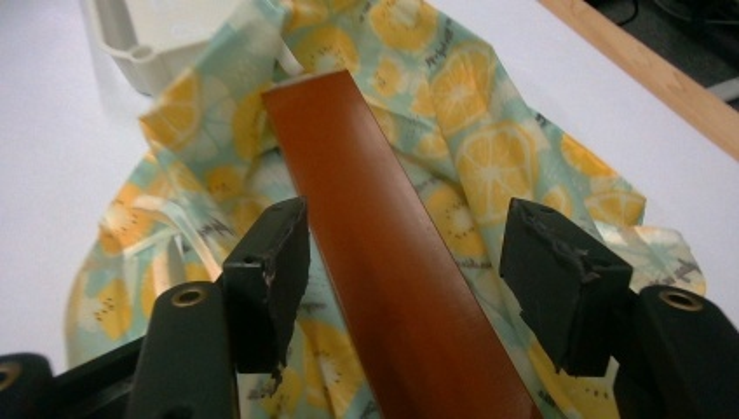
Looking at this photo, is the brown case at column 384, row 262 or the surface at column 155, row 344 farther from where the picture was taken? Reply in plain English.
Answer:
Out of the brown case at column 384, row 262 and the surface at column 155, row 344, the one further from the camera is the brown case at column 384, row 262.
